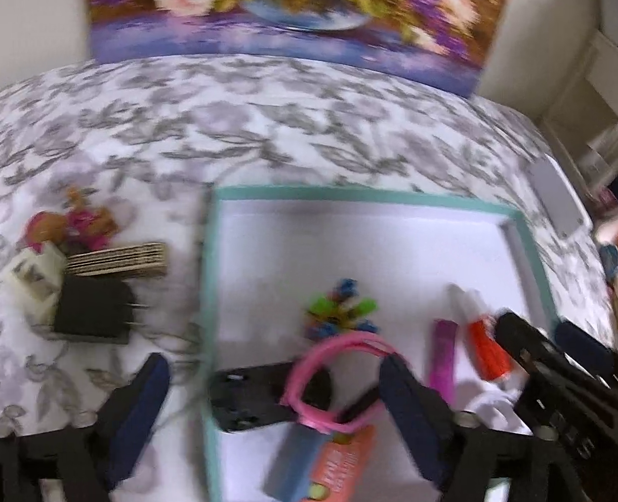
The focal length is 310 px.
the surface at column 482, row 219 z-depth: 27.6cm
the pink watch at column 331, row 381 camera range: 17.3cm
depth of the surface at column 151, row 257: 19.2cm
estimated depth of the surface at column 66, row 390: 14.8cm
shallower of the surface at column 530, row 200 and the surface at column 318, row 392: The surface at column 318, row 392
